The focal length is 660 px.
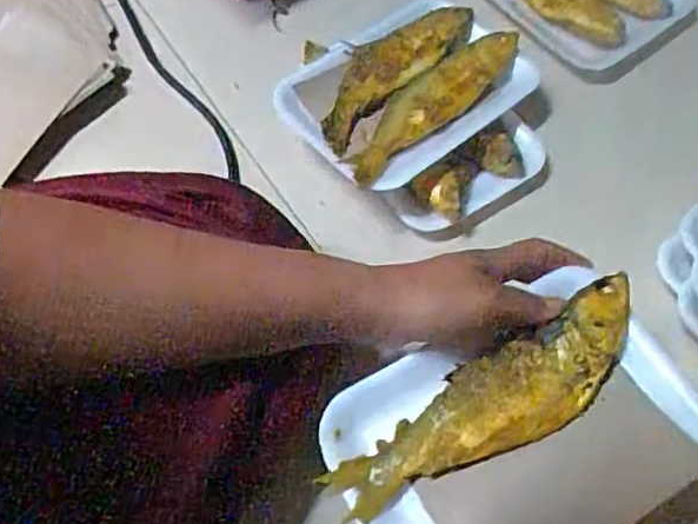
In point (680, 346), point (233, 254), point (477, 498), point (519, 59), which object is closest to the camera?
point (233, 254)

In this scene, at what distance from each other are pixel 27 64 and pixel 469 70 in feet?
1.231

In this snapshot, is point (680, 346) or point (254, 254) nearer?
point (254, 254)

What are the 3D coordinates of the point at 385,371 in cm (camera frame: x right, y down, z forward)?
(2.0, 5.9, 35.9)

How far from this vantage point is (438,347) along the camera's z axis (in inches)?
14.21

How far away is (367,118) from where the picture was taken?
501mm

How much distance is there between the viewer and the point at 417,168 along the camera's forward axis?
1.549ft

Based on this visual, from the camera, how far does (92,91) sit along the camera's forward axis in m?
0.572

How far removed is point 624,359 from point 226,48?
533 mm

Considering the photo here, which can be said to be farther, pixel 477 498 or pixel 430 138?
pixel 430 138

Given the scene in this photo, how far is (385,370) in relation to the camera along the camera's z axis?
359mm

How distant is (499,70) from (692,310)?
0.230m

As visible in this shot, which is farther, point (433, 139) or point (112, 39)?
point (112, 39)

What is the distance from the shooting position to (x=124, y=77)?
570mm

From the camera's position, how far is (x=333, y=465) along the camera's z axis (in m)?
0.339

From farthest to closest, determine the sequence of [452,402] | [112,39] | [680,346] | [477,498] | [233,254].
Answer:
[112,39]
[680,346]
[477,498]
[452,402]
[233,254]

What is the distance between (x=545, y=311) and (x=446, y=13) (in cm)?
29.2

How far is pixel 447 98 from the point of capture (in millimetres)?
504

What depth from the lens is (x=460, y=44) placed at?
525 millimetres

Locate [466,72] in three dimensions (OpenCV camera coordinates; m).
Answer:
(0.092, -0.147, 0.514)

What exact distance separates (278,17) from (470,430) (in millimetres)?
457

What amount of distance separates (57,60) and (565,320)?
46.7 centimetres

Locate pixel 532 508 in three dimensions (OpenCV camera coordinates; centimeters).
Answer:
(11.1, 14.9, 39.7)
